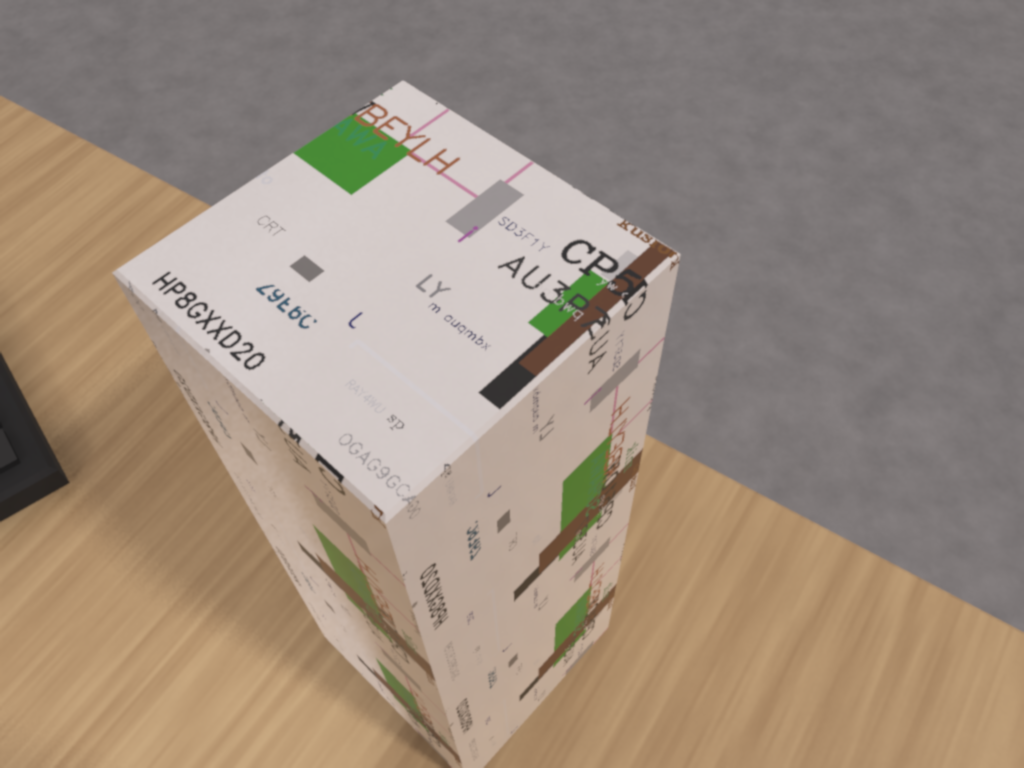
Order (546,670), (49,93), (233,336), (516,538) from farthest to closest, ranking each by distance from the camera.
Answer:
(49,93), (546,670), (516,538), (233,336)

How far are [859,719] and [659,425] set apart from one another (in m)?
1.095

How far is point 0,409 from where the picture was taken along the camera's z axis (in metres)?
0.345

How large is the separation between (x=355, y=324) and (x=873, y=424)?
135.2cm

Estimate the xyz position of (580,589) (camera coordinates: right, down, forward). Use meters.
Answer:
(0.018, 0.054, 0.241)

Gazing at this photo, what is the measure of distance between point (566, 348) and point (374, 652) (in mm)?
126

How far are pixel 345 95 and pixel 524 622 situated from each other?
1755 mm

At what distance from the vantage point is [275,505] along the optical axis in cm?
19.1

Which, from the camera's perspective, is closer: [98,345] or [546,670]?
[546,670]

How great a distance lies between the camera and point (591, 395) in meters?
0.159

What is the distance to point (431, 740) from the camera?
0.899 feet

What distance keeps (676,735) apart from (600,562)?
0.275 feet

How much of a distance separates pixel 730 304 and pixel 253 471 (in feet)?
4.565

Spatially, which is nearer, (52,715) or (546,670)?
(546,670)

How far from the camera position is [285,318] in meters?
0.146

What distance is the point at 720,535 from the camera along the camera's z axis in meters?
0.325

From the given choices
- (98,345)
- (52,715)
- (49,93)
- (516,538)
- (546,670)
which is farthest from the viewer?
(49,93)

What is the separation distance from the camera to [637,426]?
19.2 cm

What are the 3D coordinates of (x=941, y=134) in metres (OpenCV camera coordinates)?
(0.808, -0.469, 1.719)

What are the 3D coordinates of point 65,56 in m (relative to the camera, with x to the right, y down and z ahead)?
(-0.933, -0.684, 1.909)

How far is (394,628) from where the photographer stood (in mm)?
182

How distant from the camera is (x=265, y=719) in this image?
29.3cm

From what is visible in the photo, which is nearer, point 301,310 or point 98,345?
point 301,310
